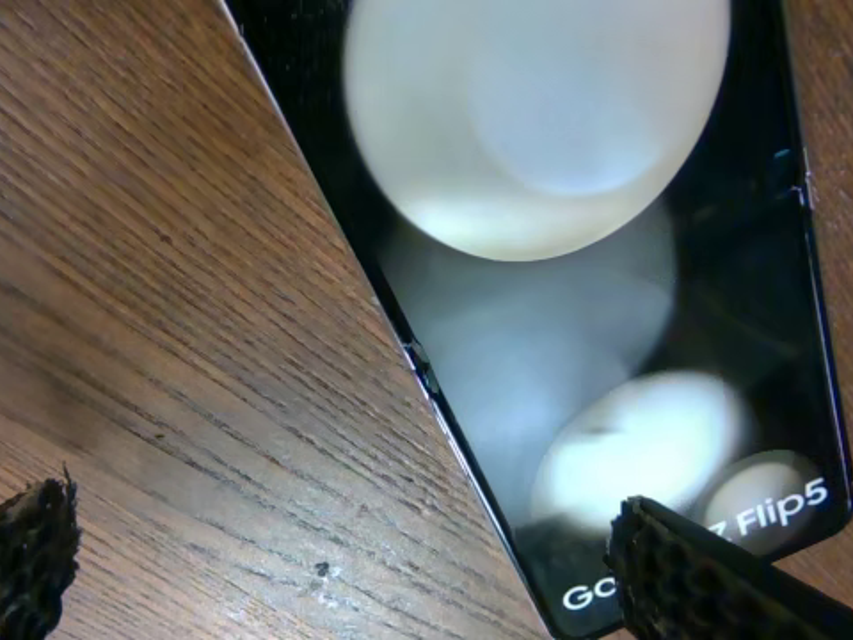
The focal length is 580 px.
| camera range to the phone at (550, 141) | 8.9 cm. |
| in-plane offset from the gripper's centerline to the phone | Right by 3.1 cm, up by 5.8 cm. |
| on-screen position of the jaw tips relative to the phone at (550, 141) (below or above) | Below. |
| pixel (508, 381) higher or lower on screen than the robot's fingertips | Higher. |
